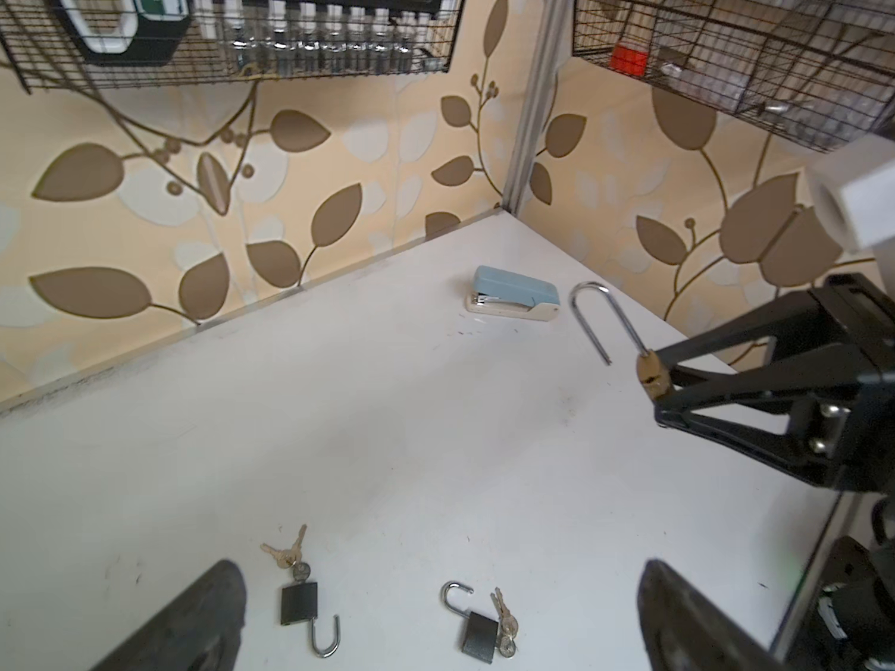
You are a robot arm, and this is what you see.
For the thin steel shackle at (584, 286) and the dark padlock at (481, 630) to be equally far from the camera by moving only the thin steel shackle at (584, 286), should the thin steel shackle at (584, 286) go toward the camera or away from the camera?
Toward the camera.
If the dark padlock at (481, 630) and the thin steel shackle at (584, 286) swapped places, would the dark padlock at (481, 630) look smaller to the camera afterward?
Yes.
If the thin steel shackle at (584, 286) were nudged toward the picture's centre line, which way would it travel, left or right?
Left.
